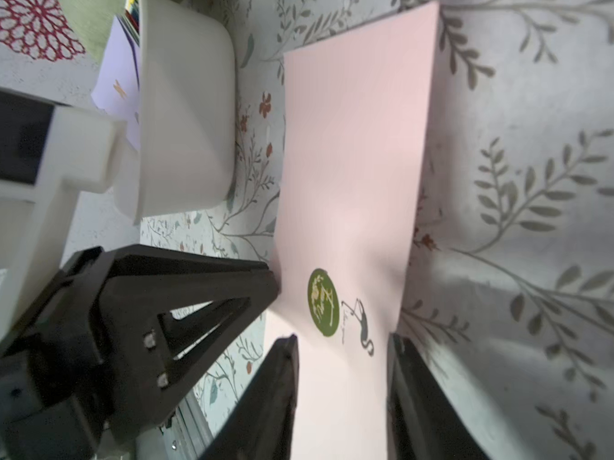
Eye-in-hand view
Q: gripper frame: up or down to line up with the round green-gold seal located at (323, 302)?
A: down
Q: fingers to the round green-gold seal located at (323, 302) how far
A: 5.3 cm
